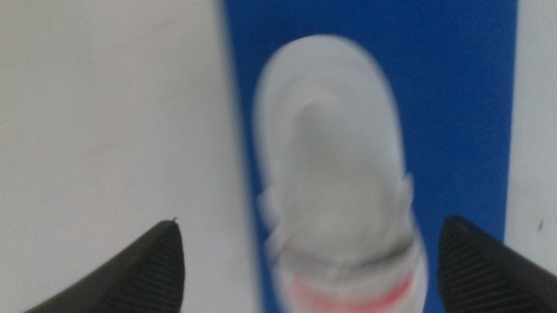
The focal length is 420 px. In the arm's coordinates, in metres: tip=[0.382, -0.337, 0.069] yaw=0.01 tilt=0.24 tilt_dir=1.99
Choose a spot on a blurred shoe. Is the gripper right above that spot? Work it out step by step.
Blurred shoe: pixel (334, 165)
Spot straight below the gripper: (320, 206)
Gap right in the picture ≈ 0.006 m
Gap up in the picture ≈ 0.016 m
Picture right, in the arm's axes = (cos(yaw), sin(yaw)) = (cos(0.01), sin(0.01)) = (1.000, 0.010)
Picture up, in the arm's axes = (-sin(yaw), cos(yaw)) = (-0.010, 1.000)
Move = gap right · picture right + gap up · picture up = 0.006 · (1.000, 0.010) + 0.016 · (-0.010, 1.000) = (0.006, 0.016) m
Target = tip + move = (0.382, -0.337) + (0.006, 0.016) = (0.388, -0.321) m
Distance to move = √(0.006² + 0.016²) = 0.017 m
Lined up (within 0.02 m)? 0.017 < 0.02, so yes
